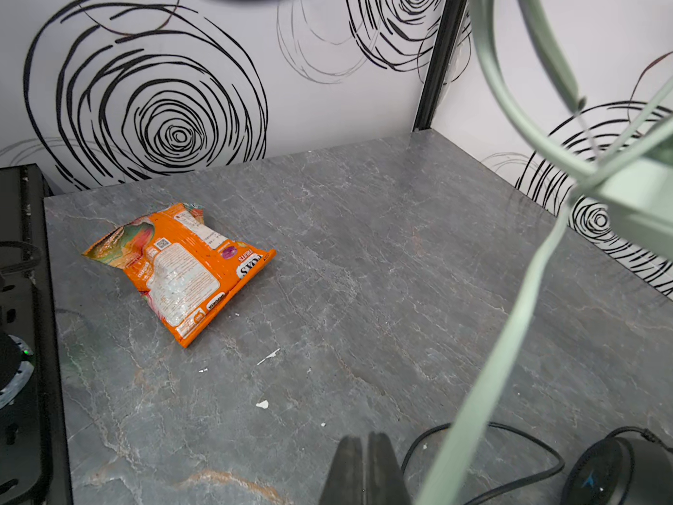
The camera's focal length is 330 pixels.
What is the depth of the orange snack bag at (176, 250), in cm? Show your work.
Actual size: about 12.9 cm
Endpoints: (141, 217), (229, 299)
Apparent size = sqrt((229 - 141)^2 + (299 - 217)^2) = 120 px
Depth = focal length * actual size / apparent size = 330 * 12.9 / 120 = 35.5 cm
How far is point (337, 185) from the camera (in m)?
0.54
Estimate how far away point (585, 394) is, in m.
0.35
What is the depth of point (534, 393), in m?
0.34
